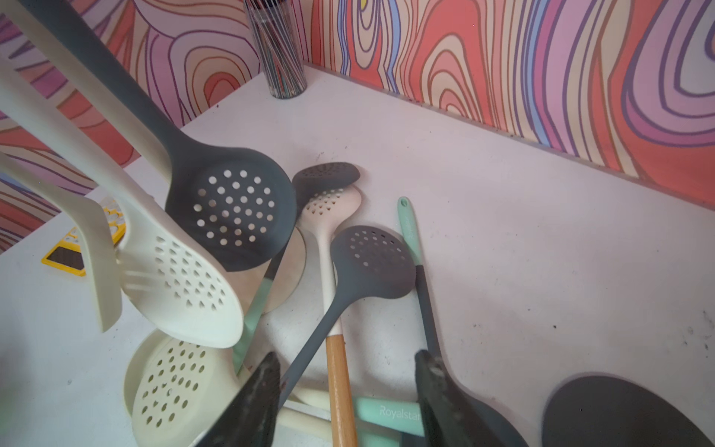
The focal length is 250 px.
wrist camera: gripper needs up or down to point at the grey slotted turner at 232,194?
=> Up.
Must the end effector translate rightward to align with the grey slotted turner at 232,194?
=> No.
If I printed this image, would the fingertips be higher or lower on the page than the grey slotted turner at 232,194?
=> Lower.
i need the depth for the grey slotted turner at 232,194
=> 22.1 cm.
